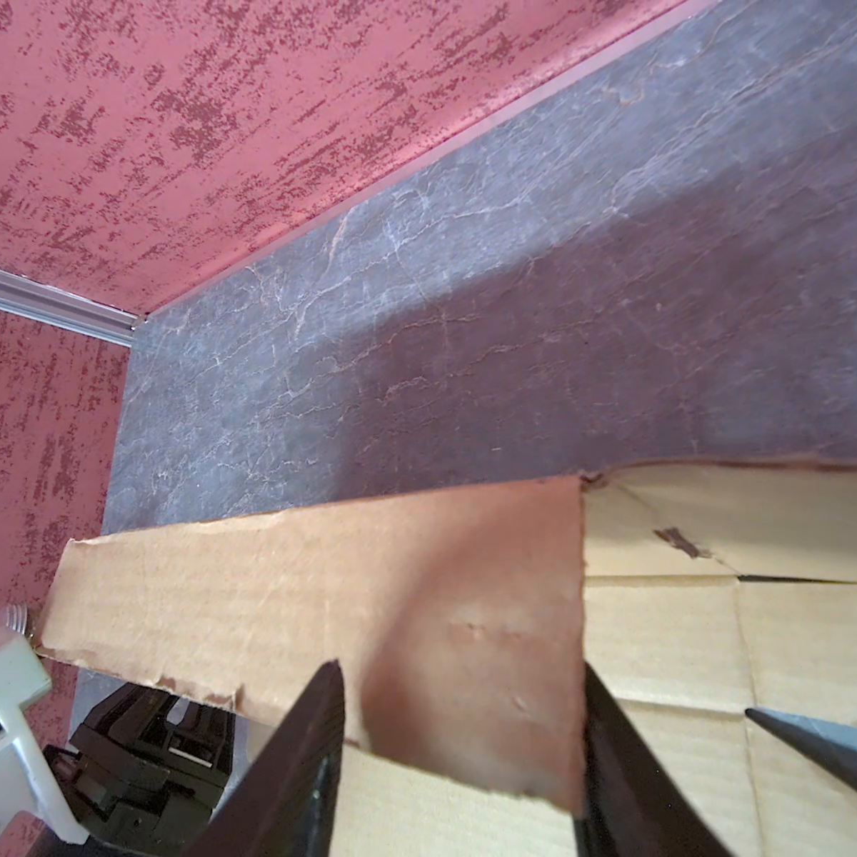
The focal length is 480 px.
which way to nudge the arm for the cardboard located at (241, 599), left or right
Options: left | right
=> left
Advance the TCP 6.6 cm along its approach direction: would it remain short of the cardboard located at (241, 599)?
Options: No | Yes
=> No
